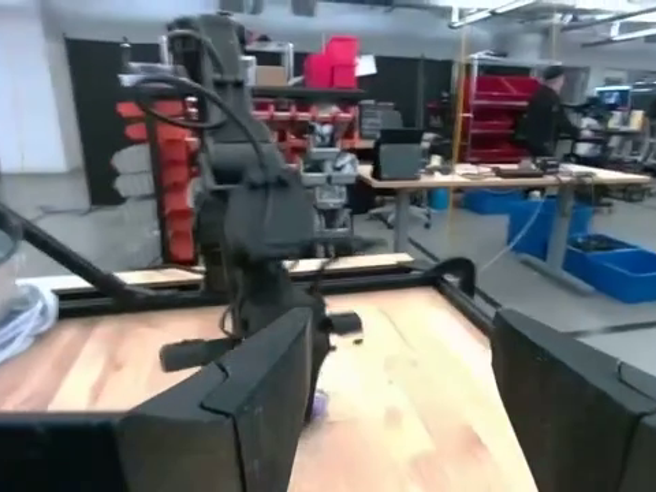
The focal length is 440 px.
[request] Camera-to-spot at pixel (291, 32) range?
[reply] Around 4.78 metres.
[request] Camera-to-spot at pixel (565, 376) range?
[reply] Around 0.07 metres.
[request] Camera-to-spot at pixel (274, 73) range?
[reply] Around 2.24 metres.
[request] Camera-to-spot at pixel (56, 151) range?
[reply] Around 4.71 metres.
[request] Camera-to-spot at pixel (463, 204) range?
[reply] Around 4.29 metres.
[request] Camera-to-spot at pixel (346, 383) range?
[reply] Around 0.51 metres.
